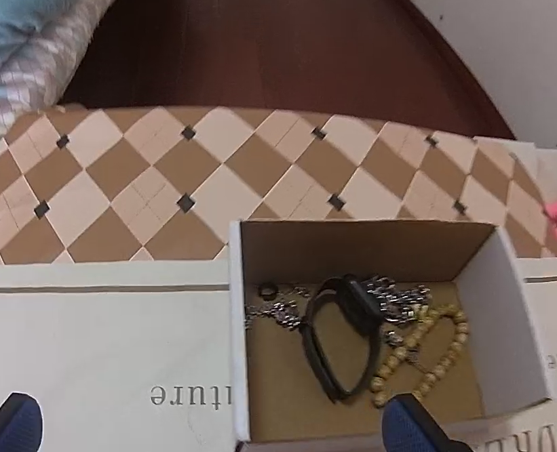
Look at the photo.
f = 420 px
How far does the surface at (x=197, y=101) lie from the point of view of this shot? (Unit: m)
Approximately 1.121 m.
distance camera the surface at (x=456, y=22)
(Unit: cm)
Somewhere near 133.6 cm.
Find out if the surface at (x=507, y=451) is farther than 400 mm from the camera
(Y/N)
N
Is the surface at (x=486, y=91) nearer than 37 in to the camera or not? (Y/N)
N
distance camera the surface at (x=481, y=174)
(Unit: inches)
Estimated at 15.4 in.
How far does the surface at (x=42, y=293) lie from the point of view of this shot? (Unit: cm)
25.8 cm.
